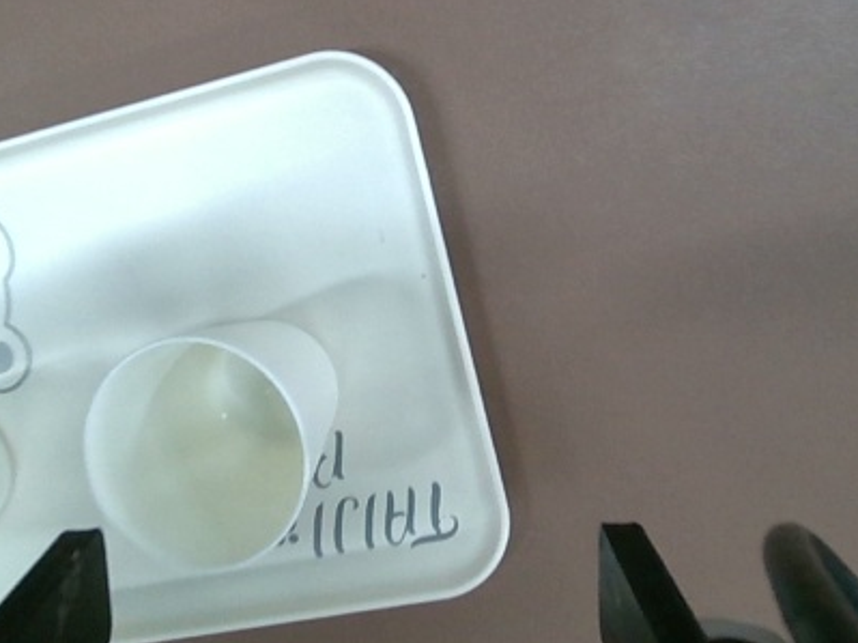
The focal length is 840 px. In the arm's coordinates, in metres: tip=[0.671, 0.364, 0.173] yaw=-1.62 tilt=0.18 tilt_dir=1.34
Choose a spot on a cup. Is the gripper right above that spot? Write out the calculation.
Cup: pixel (209, 426)
Spot straight below the gripper: (452, 351)
Gap right in the image ≈ -0.098 m
Gap up in the image ≈ -0.032 m
Image right, in the arm's axes = (cos(yaw), sin(yaw)) = (cos(-1.62), sin(-1.62)) = (-0.049, -0.999)
Image up, in the arm's axes = (-sin(yaw), cos(yaw)) = (0.999, -0.049)
Move = gap right · image right + gap up · image up = -0.098 · (-0.049, -0.999) + (-0.032) · (0.999, -0.049) = (-0.027, 0.099) m
New position = tip + move = (0.671, 0.364) + (-0.027, 0.099) = (0.644, 0.463) m
Length of the move = √((-0.027)² + 0.099²) = 0.103 m
Lined up (within 0.02 m)? 0.103 ≥ 0.02, so no
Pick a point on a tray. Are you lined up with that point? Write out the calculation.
Tray: pixel (256, 194)
Spot straight below the gripper: (452, 351)
Gap right in the image ≈ -0.079 m
Gap up in the image ≈ 0.062 m
Image right, in the arm's axes = (cos(yaw), sin(yaw)) = (cos(-1.62), sin(-1.62)) = (-0.049, -0.999)
Image up, in the arm's axes = (-sin(yaw), cos(yaw)) = (0.999, -0.049)
Move = gap right · image right + gap up · image up = -0.079 · (-0.049, -0.999) + 0.062 · (0.999, -0.049) = (0.066, 0.076) m
New position = tip + move = (0.671, 0.364) + (0.066, 0.076) = (0.737, 0.440) m
Length of the move = √(0.066² + 0.076²) = 0.101 m
Lined up (within 0.02 m)? 0.101 ≥ 0.02, so no
